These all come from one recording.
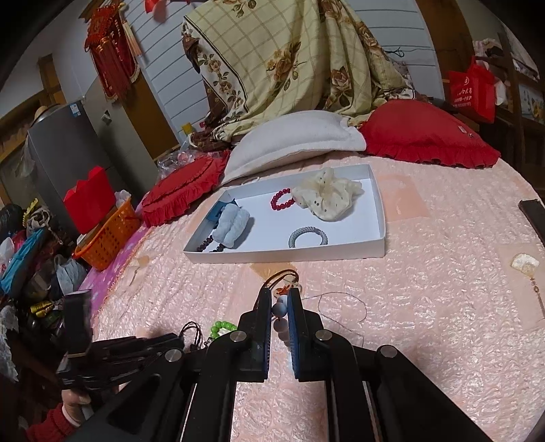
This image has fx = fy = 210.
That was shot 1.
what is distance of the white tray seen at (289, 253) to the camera approximately 11.2 inches
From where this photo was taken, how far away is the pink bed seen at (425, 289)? approximately 7.4 inches
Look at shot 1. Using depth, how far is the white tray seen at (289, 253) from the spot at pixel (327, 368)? approximately 8.6 inches
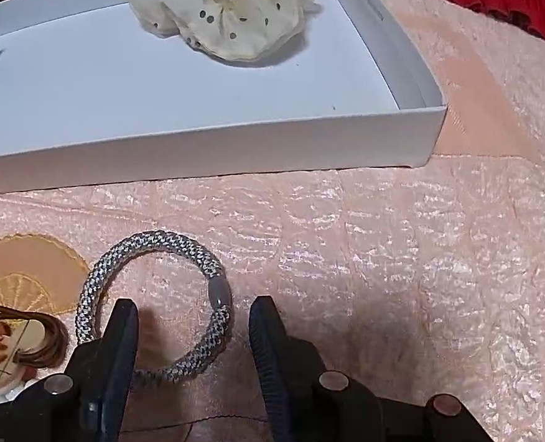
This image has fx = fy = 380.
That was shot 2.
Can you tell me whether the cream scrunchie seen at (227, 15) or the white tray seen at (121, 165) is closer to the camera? the white tray
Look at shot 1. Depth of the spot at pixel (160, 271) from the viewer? approximately 15.9 inches
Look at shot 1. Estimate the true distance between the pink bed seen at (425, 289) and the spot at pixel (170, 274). approximately 16.9 inches
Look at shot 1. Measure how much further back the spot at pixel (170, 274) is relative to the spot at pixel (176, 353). approximately 12.6 inches
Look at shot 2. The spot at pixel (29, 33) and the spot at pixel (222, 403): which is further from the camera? the spot at pixel (29, 33)
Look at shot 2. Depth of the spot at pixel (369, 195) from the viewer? approximately 6.2 inches
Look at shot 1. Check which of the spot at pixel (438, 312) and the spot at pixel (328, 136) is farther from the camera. the spot at pixel (328, 136)
